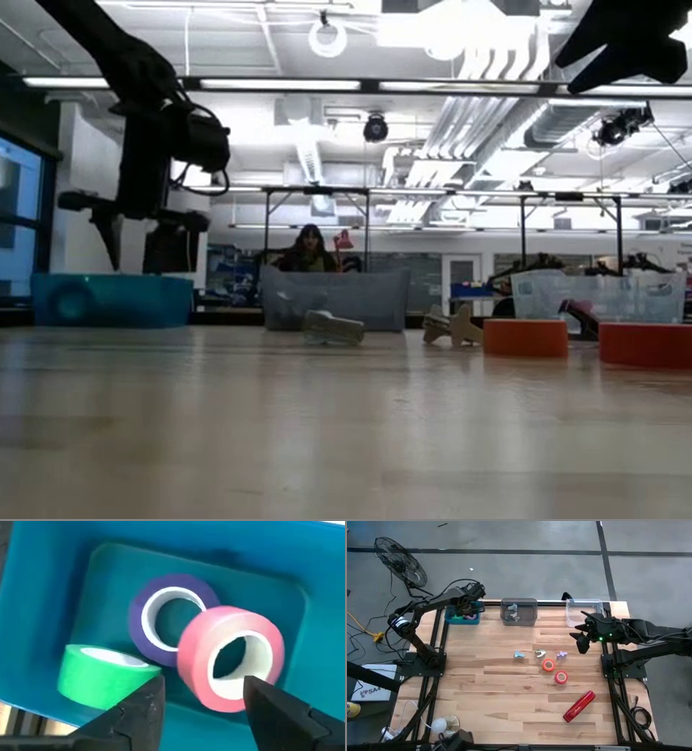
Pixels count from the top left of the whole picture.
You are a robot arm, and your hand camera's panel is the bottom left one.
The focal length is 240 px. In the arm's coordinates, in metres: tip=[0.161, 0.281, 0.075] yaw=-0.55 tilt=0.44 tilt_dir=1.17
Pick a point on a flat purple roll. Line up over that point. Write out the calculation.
Flat purple roll: at (165, 609)
Going straight down, the gripper lands at: (204, 687)
Error right in the image ≈ -0.029 m
Error up in the image ≈ 0.055 m
Image right, in the arm's axes = (cos(yaw), sin(yaw)) = (cos(-0.55), sin(-0.55)) = (0.853, -0.523)
Image up, in the arm's axes = (-sin(yaw), cos(yaw)) = (0.523, 0.853)
Move = error right × image right + error up × image up = -0.029 × (0.853, -0.523) + 0.055 × (0.523, 0.853) = (0.004, 0.062) m
Goal = tip + move = (0.161, 0.281) + (0.004, 0.062) = (0.165, 0.343) m
Length of the move = √(0.004² + 0.062²) = 0.062 m
Already lined up (within 0.02 m)? 0.062 ≥ 0.02, so no
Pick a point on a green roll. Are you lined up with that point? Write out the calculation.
Green roll: at (98, 676)
Going straight down, the gripper lands at: (204, 687)
Error right in the image ≈ -0.058 m
Error up in the image ≈ 0.006 m
Image right, in the arm's axes = (cos(yaw), sin(yaw)) = (cos(-0.55), sin(-0.55)) = (0.853, -0.523)
Image up, in the arm's axes = (-sin(yaw), cos(yaw)) = (0.523, 0.853)
Move = error right × image right + error up × image up = -0.058 × (0.853, -0.523) + 0.006 × (0.523, 0.853) = (-0.046, 0.035) m
Goal = tip + move = (0.161, 0.281) + (-0.046, 0.035) = (0.115, 0.316) m
Length of the move = √((-0.046)² + 0.035²) = 0.058 m
Lined up (within 0.02 m)? 0.058 ≥ 0.02, so no
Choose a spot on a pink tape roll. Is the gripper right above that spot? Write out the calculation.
Pink tape roll: at (229, 661)
Going straight down, the gripper lands at: (204, 687)
Error right in the image ≈ 0.019 m
Error up in the image ≈ 0.015 m
Image right, in the arm's axes = (cos(yaw), sin(yaw)) = (cos(-0.55), sin(-0.55)) = (0.853, -0.523)
Image up, in the arm's axes = (-sin(yaw), cos(yaw)) = (0.523, 0.853)
Move = error right × image right + error up × image up = 0.019 × (0.853, -0.523) + 0.015 × (0.523, 0.853) = (0.024, 0.003) m
Goal = tip + move = (0.161, 0.281) + (0.024, 0.003) = (0.185, 0.284) m
Length of the move = √(0.024² + 0.003²) = 0.024 m
Lined up (within 0.02 m)? 0.024 ≥ 0.02, so no
